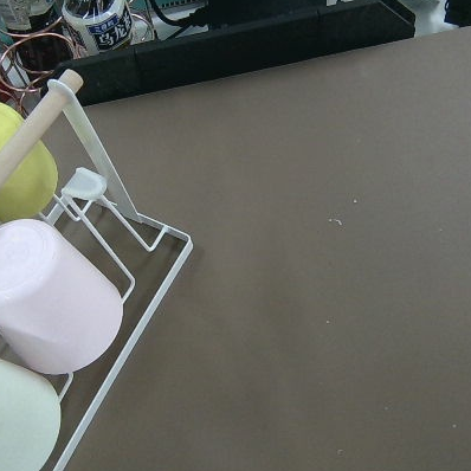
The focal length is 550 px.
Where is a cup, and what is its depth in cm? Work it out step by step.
Position in the image: (51, 304)
Edges: (3, 335), (82, 255)
Size in pixels = sqrt((82 - 3)^2 + (335 - 255)^2) = 112 px
Physical size ≈ 6.3 cm
Depth = focal length * physical size / size in pixels = 550 * 6.3 / 112 = 30.9 cm
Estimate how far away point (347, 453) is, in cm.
38.8
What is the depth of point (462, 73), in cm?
54.4
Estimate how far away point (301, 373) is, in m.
0.42
